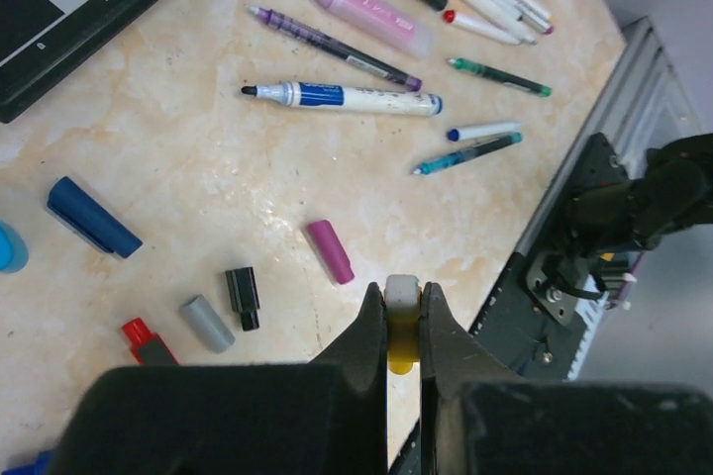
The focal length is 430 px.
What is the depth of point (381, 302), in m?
0.12
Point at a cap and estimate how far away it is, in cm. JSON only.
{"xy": [70, 203], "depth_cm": 18.4}
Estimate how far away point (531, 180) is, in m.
0.38
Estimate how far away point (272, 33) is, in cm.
25.3
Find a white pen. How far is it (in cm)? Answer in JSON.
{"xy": [470, 24], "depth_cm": 34.2}
